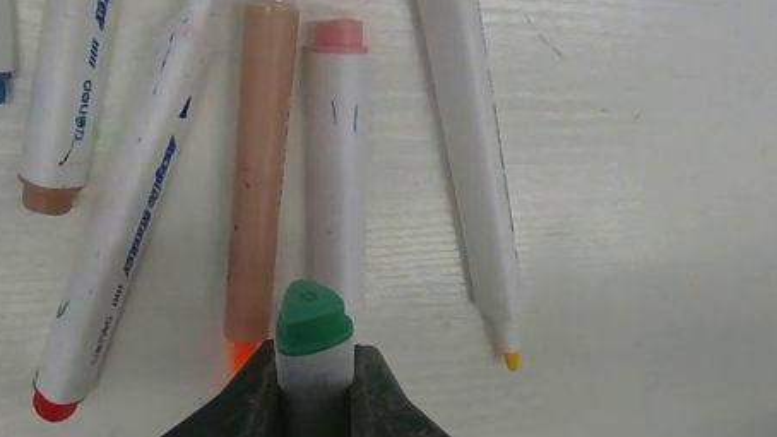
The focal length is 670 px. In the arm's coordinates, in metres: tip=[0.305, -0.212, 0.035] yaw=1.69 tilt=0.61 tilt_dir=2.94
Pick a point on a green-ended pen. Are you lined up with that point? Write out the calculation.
Green-ended pen: at (314, 324)
Where the gripper would land, going straight down: (322, 355)
Offset right in the picture ≈ -0.007 m
Offset up in the picture ≈ 0.018 m
Picture right, in the arm's axes = (cos(yaw), sin(yaw)) = (cos(1.69), sin(1.69)) = (-0.119, 0.993)
Picture up, in the arm's axes = (-sin(yaw), cos(yaw)) = (-0.993, -0.119)
Move = offset right × picture right + offset up × picture up = -0.007 × (-0.119, 0.993) + 0.018 × (-0.993, -0.119) = (-0.017, -0.009) m
Goal = tip + move = (0.305, -0.212) + (-0.017, -0.009) = (0.288, -0.221) m
Length of the move = √((-0.017)² + (-0.009)²) = 0.019 m
Lined up (within 0.02 m)? 0.019 < 0.02, so yes
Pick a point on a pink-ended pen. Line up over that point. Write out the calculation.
Pink-ended pen: at (338, 170)
Where the gripper would land, going straight down: (322, 355)
Offset right in the picture ≈ 0.008 m
Offset up in the picture ≈ 0.038 m
Picture right, in the arm's axes = (cos(yaw), sin(yaw)) = (cos(1.69), sin(1.69)) = (-0.119, 0.993)
Picture up, in the arm's axes = (-sin(yaw), cos(yaw)) = (-0.993, -0.119)
Move = offset right × picture right + offset up × picture up = 0.008 × (-0.119, 0.993) + 0.038 × (-0.993, -0.119) = (-0.039, 0.003) m
Goal = tip + move = (0.305, -0.212) + (-0.039, 0.003) = (0.266, -0.209) m
Length of the move = √((-0.039)² + 0.003²) = 0.039 m
Lined up before the move (within 0.02 m)? 0.039 ≥ 0.02, so no
